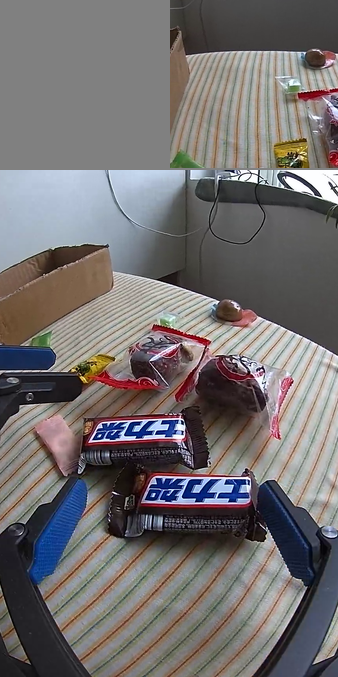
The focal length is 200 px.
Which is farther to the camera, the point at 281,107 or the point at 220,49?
the point at 220,49

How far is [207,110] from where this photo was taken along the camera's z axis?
0.195 metres

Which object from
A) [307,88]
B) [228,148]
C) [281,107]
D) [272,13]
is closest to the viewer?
[228,148]

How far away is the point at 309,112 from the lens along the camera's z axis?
18.3cm

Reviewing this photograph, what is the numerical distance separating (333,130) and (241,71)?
13.8 centimetres

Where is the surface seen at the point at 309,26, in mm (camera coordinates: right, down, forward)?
(179, -203, 632)

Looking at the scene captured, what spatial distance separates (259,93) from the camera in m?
0.209

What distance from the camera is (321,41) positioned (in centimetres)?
66.1

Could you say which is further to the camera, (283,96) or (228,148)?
(283,96)

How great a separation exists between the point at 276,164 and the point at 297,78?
0.114 meters

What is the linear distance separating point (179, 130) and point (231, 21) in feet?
1.735

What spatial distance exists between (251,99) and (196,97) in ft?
0.211

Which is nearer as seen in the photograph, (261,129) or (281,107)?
(261,129)

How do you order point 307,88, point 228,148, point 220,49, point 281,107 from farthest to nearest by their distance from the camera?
point 220,49, point 307,88, point 281,107, point 228,148

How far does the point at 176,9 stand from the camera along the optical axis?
0.580 metres

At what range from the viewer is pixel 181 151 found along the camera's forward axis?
0.521ft

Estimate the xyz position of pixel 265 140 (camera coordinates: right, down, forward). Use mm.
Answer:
(9, 48, 161)

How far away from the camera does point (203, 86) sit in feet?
0.746

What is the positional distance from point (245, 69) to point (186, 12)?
20.09 inches

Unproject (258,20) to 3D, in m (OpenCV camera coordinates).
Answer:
(0.007, -0.215, 0.633)

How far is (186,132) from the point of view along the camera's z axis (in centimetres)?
17.5

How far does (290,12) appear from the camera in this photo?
610 millimetres

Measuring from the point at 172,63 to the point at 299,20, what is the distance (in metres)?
0.538
